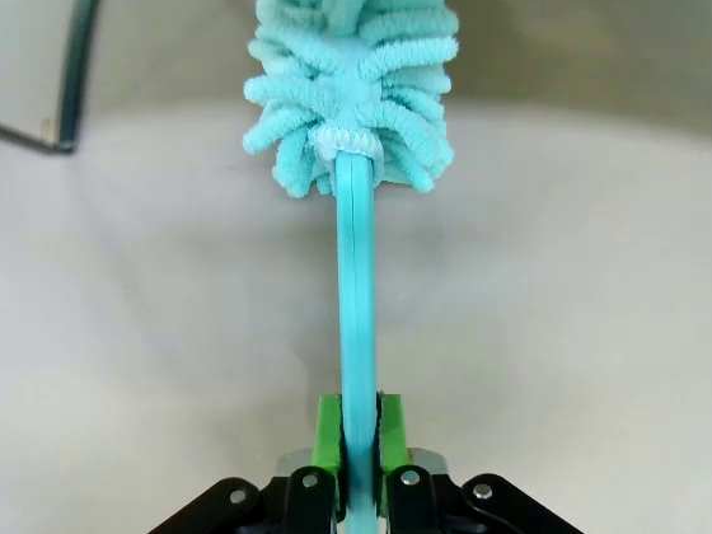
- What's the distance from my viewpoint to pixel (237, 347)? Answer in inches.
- 7.2 inches
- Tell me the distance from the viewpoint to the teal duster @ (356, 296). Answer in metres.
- 0.129 metres
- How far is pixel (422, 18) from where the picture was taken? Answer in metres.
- 0.129 metres
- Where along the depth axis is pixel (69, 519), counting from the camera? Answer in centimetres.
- 18.1 centimetres
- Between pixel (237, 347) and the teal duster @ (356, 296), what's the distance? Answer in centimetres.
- 7.8 centimetres
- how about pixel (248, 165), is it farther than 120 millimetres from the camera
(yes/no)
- yes
